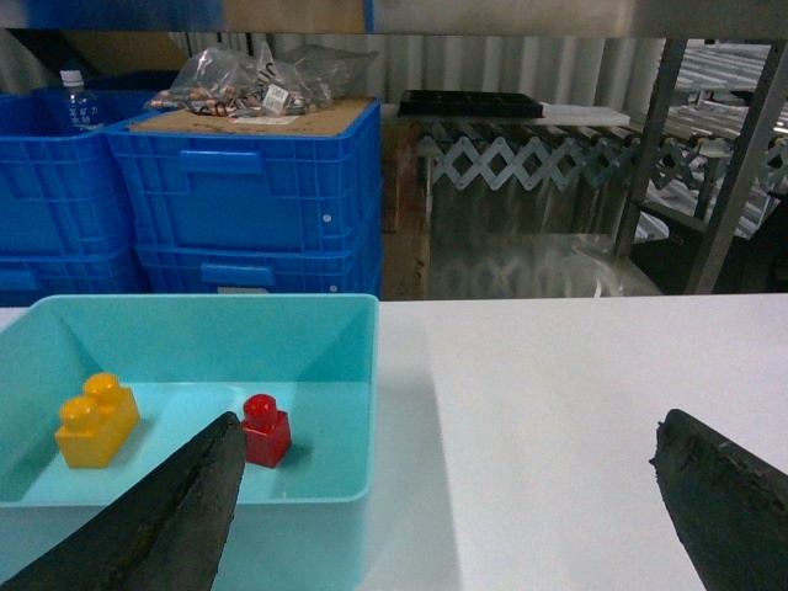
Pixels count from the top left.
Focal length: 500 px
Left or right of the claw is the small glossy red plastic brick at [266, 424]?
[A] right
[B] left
B
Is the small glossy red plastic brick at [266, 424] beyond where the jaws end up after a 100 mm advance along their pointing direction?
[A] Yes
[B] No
A
